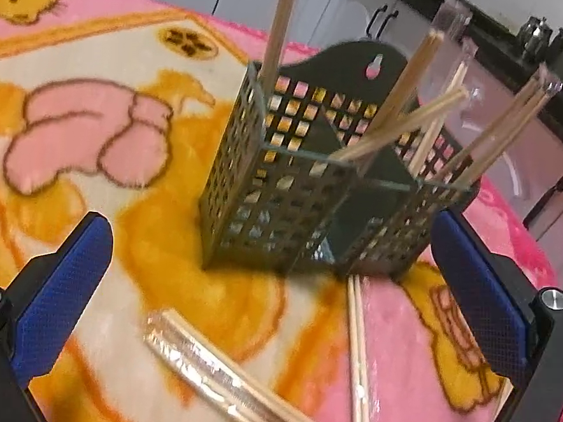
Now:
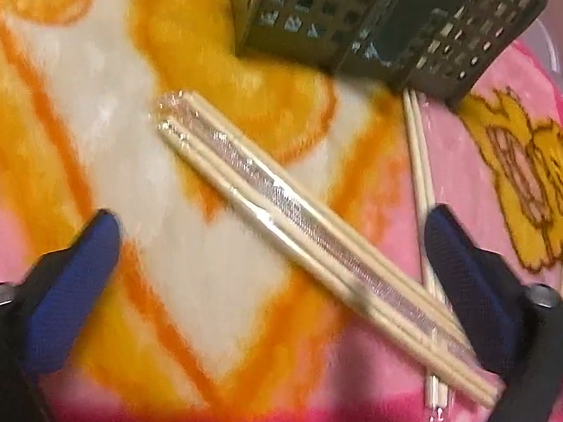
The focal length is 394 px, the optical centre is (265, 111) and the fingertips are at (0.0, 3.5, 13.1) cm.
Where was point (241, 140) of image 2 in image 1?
[207, 347]
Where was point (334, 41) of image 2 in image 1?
[284, 253]
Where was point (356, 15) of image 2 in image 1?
[300, 235]
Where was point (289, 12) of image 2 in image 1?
[244, 237]
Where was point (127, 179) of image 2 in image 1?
[124, 378]
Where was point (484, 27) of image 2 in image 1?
[419, 222]
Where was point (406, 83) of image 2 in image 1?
[350, 271]
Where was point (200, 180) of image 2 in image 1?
[178, 378]
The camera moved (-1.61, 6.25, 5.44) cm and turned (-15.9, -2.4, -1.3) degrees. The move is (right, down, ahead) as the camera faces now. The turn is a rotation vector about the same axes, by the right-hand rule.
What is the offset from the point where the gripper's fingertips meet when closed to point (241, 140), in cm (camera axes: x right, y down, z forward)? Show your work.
Match in image 1: (207, 347)
Lens distortion: too large to triangulate
Depth by eye ≈ 16.8 cm
Right of the camera = (x − centre x) × depth / focal length = (241 − 265) × 16.8 / 394 = -1.0 cm
Down from the camera = (y − centre y) × depth / focal length = (140 − 111) × 16.8 / 394 = 1.2 cm
From the fingertips = (right, down, depth) − fingertips = (-1.0, 1.2, 16.8) − (0.0, 3.5, 13.1) = (-1.0, -2.3, 3.7) cm
Would closing now pinch that exact spot? no
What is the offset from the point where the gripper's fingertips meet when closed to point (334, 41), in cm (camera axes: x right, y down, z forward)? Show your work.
Match in image 1: (284, 253)
Lens distortion: too large to triangulate
Depth by eye ≈ 21.7 cm
Right of the camera = (x − centre x) × depth / focal length = (334 − 265) × 21.7 / 394 = 3.8 cm
Down from the camera = (y − centre y) × depth / focal length = (41 − 111) × 21.7 / 394 = -3.9 cm
From the fingertips = (right, down, depth) − fingertips = (3.8, -3.9, 21.7) − (0.0, 3.5, 13.1) = (3.8, -7.4, 8.6) cm
Would closing now pinch that exact spot? no
